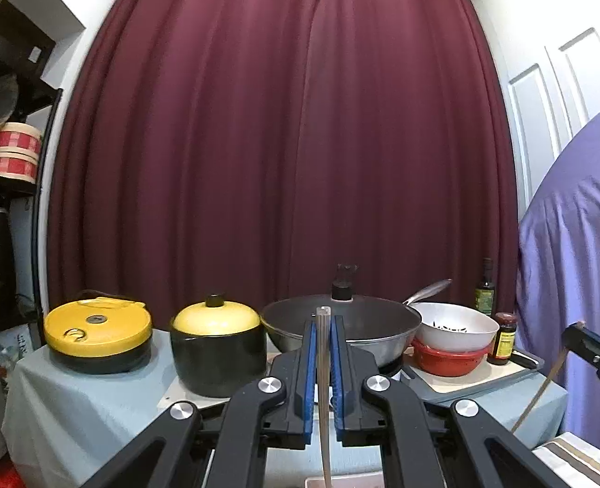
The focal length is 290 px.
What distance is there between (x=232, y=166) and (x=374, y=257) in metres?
0.559

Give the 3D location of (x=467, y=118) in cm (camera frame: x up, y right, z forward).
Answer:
(47.8, 60.7, 85.0)

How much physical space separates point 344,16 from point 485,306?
1.094m

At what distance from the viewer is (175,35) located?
32.15 inches

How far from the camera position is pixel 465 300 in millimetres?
917

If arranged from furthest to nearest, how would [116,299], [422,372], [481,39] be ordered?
[481,39] > [116,299] > [422,372]

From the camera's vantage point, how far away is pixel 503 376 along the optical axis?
0.490 meters

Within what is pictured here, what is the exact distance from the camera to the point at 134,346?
52.0 cm

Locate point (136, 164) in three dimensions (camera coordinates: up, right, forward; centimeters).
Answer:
(28.2, -57.6, 85.4)

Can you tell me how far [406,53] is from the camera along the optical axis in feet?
2.845

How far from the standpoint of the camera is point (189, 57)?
0.855m

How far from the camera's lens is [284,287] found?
3.033 ft

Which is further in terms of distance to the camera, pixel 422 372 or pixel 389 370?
pixel 422 372

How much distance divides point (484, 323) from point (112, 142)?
1.309 meters

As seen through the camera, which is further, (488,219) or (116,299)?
(488,219)

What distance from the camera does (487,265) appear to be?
64.1 cm

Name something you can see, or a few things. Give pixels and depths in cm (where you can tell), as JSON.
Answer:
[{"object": "wooden chopstick", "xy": [324, 409]}, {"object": "grey-covered table", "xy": [86, 405]}, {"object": "black pot", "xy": [216, 346], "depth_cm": 49.3}, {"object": "yellow-lidded cooker", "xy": [97, 332], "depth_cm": 49.0}, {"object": "wok", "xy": [378, 318]}, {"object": "striped tablecloth", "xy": [580, 460]}]

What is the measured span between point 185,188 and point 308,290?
1.753 ft
